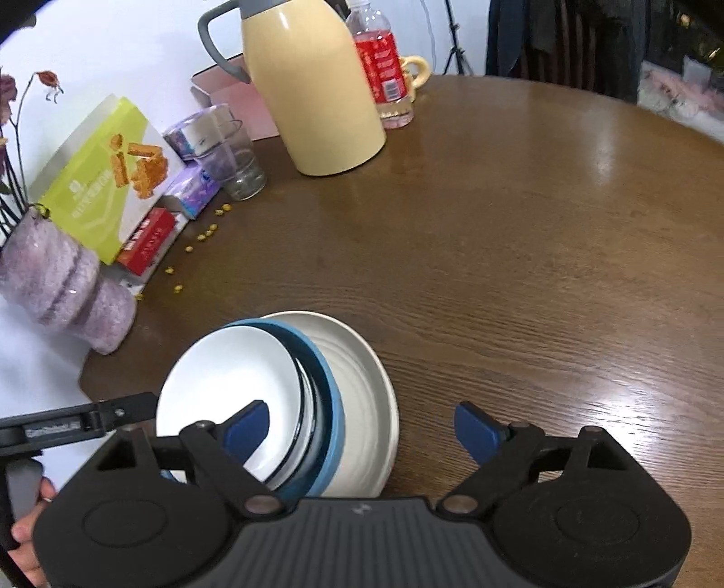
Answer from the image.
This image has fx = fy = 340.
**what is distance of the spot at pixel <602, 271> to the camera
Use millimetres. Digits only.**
262

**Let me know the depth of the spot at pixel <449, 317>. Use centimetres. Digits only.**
28.9

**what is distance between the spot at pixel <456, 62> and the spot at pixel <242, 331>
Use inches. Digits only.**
70.3

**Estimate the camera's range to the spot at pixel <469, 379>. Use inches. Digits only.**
10.2

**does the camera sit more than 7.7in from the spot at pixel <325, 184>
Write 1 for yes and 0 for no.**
1

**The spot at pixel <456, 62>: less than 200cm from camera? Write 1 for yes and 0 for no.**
1

